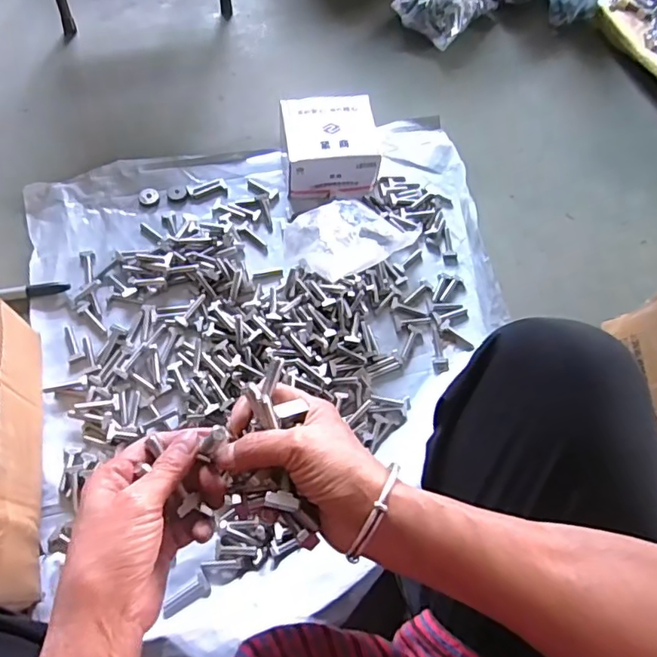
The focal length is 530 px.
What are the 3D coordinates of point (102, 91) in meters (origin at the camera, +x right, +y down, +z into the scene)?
(-0.415, -0.436, 0.943)

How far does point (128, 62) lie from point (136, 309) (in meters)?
0.535

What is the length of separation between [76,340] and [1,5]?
756 millimetres

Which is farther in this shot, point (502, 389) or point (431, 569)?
point (502, 389)

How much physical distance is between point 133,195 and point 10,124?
277 mm

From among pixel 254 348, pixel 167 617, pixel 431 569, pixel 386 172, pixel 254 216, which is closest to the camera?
pixel 431 569

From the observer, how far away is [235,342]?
72.5 centimetres

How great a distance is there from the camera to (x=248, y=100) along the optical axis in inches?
37.07

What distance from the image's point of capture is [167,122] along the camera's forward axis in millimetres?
924

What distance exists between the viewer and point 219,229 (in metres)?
0.808

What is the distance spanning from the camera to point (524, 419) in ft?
1.164

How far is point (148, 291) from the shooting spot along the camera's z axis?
2.508ft

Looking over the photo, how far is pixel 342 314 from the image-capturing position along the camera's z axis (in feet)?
2.462

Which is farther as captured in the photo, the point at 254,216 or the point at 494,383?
the point at 254,216

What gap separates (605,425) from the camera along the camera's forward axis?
0.348 metres

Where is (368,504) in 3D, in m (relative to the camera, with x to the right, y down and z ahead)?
(0.022, 0.098, 0.307)

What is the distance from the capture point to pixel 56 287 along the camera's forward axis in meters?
0.762

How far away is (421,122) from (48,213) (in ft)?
2.131

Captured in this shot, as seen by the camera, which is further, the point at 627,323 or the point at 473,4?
the point at 473,4

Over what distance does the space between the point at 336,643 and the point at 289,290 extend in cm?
49.7

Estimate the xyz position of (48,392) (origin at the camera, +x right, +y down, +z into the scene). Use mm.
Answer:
(-367, 82, 697)

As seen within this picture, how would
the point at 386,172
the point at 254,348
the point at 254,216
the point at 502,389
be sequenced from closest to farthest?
the point at 502,389 < the point at 254,348 < the point at 254,216 < the point at 386,172

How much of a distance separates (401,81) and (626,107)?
1.417 ft
